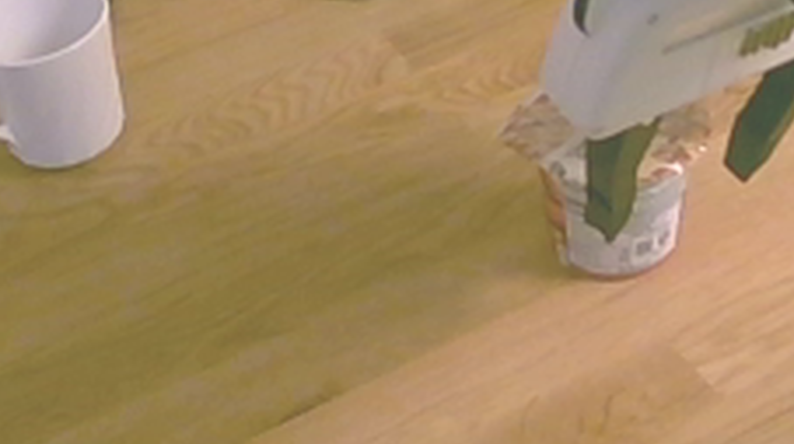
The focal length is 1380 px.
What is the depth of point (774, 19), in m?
0.571
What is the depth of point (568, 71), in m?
0.537
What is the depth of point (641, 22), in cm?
51.0
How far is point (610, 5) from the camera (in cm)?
51.4
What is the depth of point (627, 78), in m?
0.530
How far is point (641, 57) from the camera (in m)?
0.526
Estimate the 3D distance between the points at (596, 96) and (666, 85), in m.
0.038
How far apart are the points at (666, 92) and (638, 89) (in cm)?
2.0
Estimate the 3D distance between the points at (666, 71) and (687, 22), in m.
0.023
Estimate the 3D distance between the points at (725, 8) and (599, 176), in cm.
11.5
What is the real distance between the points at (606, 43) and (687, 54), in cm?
4.5
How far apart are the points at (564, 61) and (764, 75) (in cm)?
15.4
